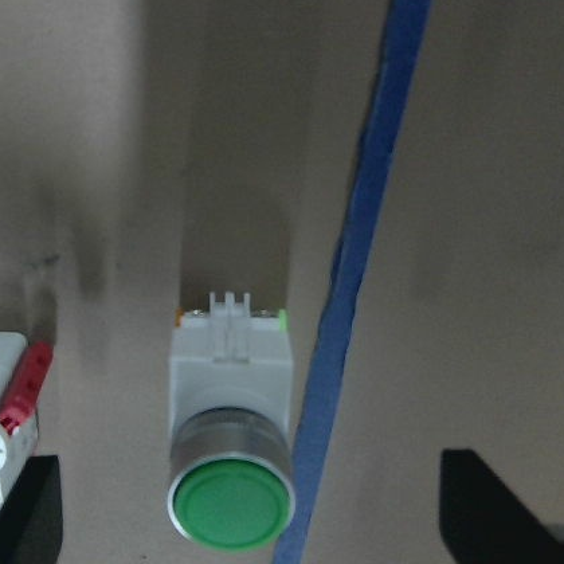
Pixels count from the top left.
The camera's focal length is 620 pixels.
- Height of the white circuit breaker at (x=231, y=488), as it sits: 62 millimeters
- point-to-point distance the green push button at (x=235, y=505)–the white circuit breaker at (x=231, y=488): 5 millimeters
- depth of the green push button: 128 millimeters
